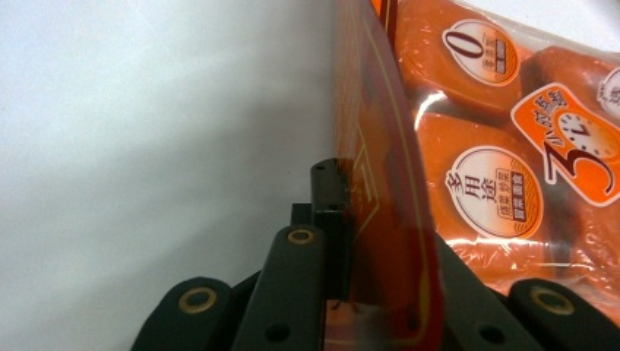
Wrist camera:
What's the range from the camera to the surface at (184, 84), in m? around 0.123 meters
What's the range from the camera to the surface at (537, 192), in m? around 0.116 meters
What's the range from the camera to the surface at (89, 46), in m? around 0.122 meters
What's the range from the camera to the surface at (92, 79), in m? around 0.117 meters
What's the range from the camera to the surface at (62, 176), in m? around 0.102 meters
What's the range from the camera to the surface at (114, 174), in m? around 0.106 meters
